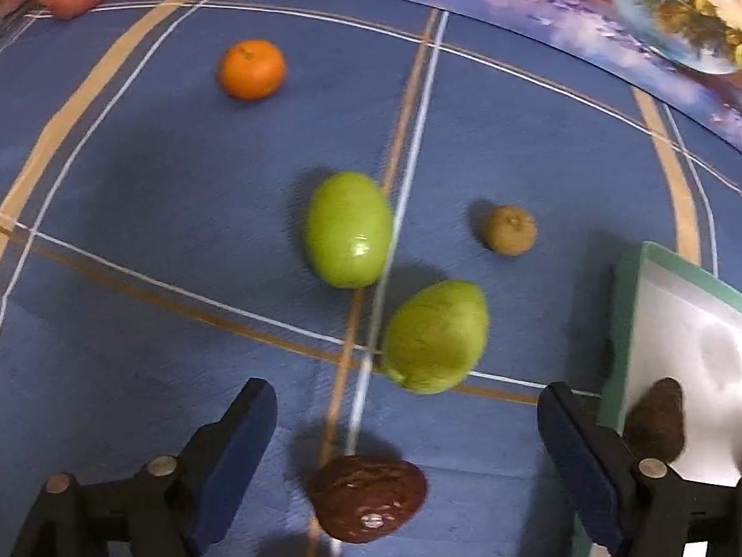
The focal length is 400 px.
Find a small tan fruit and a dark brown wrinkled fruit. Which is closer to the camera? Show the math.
Small tan fruit: pixel (511, 228), depth ~ 19.0 cm
Dark brown wrinkled fruit: pixel (362, 497), depth ~ 12.5 cm
Compare the depths: 12.5 < 19.0
Closer: dark brown wrinkled fruit
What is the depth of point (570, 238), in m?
0.218
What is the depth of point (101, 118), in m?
0.189
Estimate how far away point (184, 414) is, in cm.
14.5
